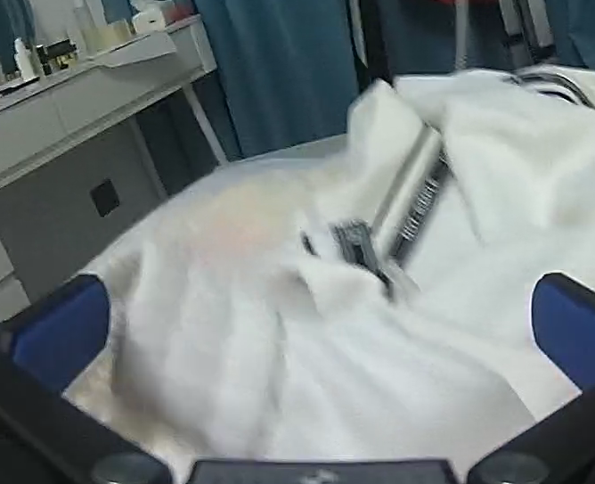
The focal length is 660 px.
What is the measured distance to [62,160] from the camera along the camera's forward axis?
1.84 meters

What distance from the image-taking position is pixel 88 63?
147.3 centimetres

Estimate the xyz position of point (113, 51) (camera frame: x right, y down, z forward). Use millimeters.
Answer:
(-460, -461, 1549)

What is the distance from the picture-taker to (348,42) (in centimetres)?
167.8

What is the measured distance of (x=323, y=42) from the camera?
1723 millimetres

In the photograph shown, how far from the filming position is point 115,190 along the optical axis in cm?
201.3

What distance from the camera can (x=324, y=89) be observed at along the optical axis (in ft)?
5.88

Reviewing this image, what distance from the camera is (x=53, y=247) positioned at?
1818 mm

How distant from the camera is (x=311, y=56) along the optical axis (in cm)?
176.6

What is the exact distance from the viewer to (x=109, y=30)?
174.7 cm
